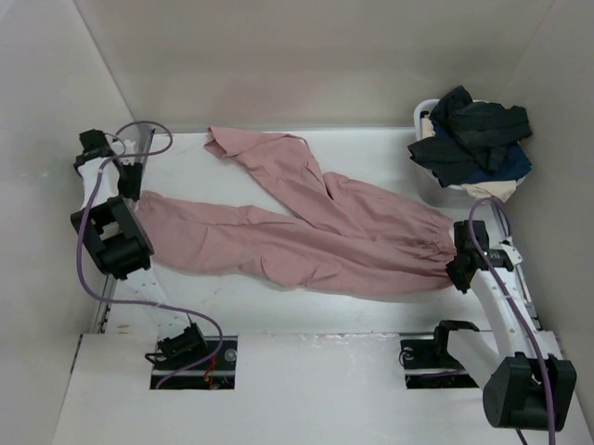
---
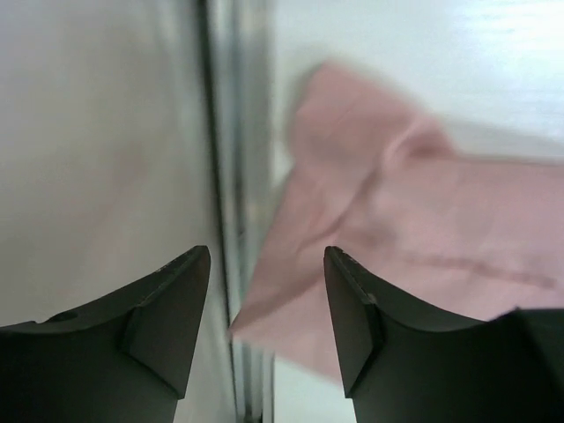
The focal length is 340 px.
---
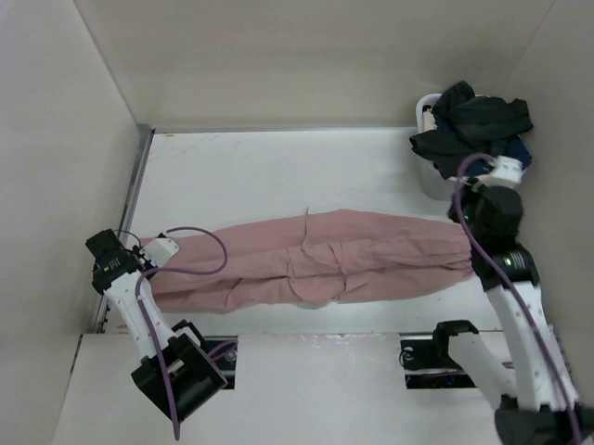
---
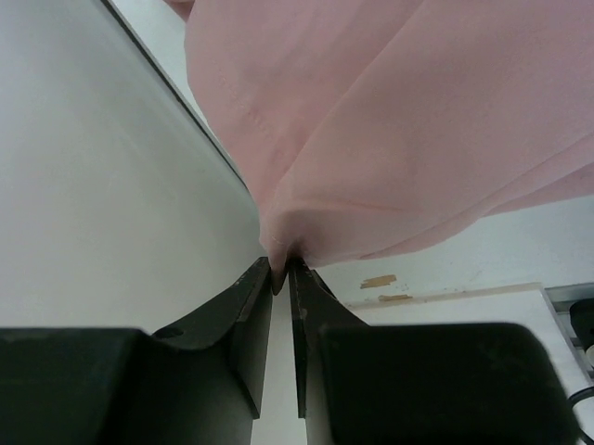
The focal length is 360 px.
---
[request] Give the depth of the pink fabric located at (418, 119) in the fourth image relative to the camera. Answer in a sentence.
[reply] The camera is 13 cm from the pink fabric located at (418, 119) in the fourth image.
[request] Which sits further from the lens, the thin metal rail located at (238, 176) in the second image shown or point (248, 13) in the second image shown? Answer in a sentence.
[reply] The thin metal rail located at (238, 176) in the second image shown is the farther one.
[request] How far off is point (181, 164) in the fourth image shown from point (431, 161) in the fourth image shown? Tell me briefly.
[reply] roughly 22 cm
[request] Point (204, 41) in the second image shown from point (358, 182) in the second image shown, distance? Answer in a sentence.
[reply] It's about 13 cm.
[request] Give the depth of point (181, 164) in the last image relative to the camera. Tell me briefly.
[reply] 29 cm, roughly.
